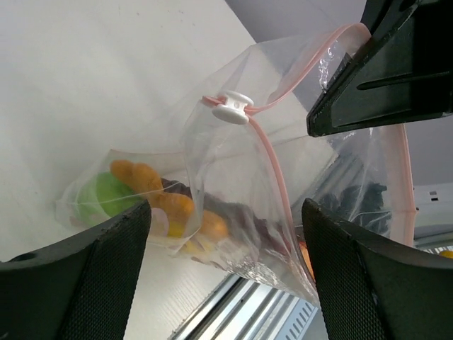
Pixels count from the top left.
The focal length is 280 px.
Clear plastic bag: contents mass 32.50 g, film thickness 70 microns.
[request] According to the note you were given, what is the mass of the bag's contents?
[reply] The bag's contents have a mass of 32.50 g.
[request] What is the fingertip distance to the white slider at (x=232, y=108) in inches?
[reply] Approx. 2.0 inches.
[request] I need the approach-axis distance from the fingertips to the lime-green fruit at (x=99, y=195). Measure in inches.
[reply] Approx. 4.5 inches.
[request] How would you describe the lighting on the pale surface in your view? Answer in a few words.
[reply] Soft and fairly even.
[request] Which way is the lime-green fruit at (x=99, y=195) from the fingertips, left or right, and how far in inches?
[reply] 6.3 inches to the left.
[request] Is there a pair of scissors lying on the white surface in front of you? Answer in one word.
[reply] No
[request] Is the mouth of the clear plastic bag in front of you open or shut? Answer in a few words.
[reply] It is open.
